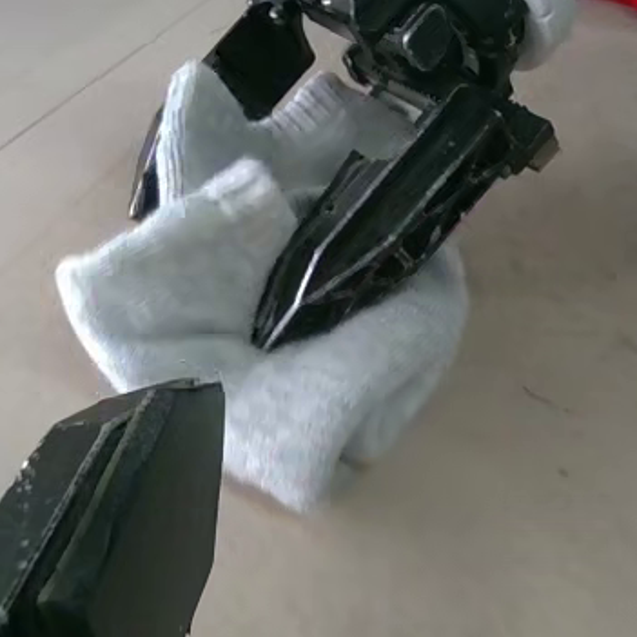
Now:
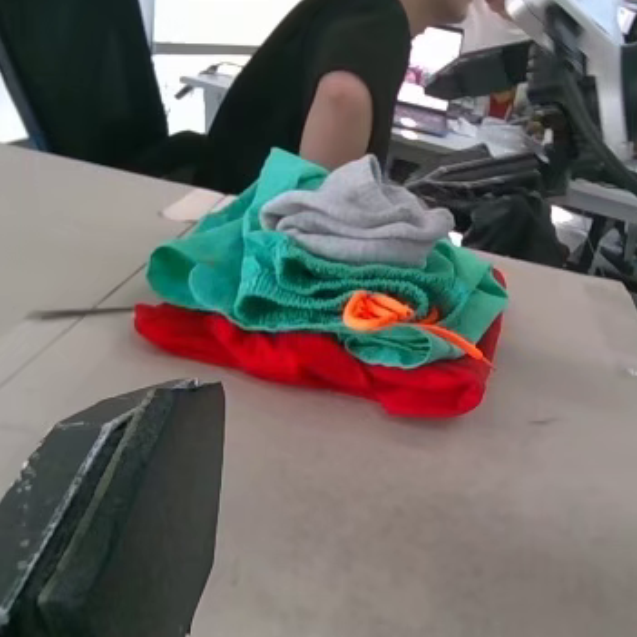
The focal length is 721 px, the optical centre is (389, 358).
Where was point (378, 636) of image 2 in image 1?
[621, 138]
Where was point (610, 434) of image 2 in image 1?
out of view
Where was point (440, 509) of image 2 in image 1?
out of view
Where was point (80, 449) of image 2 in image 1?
on the gripper
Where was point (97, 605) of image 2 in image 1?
on the gripper
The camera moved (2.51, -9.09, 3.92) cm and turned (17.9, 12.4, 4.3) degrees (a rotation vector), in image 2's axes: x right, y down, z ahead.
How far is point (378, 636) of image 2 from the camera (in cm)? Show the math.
Same point in image 1: (621, 138)
Lens distortion: small
Corrected for the turn = (621, 138) rotated by (-17.9, -12.4, -4.3) degrees = (443, 365)
Parallax in y = 365 - 636 = -271 px
Pixels from centre = 365 - 358 = 7 px
Depth = (focal length · move down - pixels from centre · move ahead) / parallax = (721 · (-9.09) - 7 · 3.92) / (-271) = (-6553.89 - 27.44) / (-271) = -6581.33 / (-271) = 24.3 cm
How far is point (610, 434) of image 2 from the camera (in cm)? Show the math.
Same point in image 1: out of view, so can't triangulate
Depth by eye ≈ 39.8 cm
